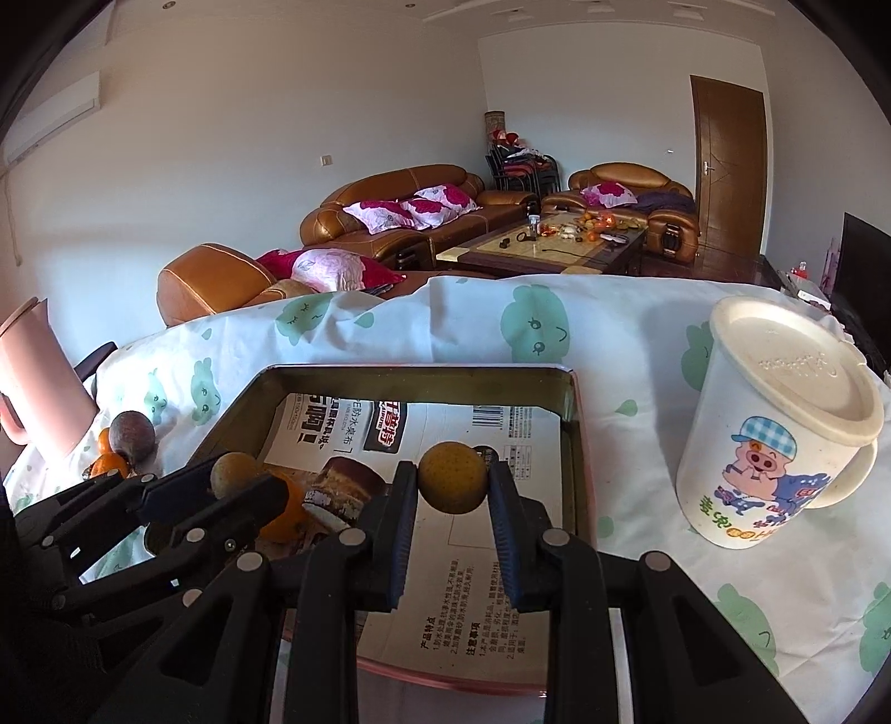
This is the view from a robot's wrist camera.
In the camera image, which way does the gripper travel when it goes straight from the cartoon mug over to the yellowish round fruit at (453, 481): left or right?

left

Which way would you flick the cartoon mug, left or right from the camera's view, to shrink its gap to the yellowish round fruit at (453, 481)?

left

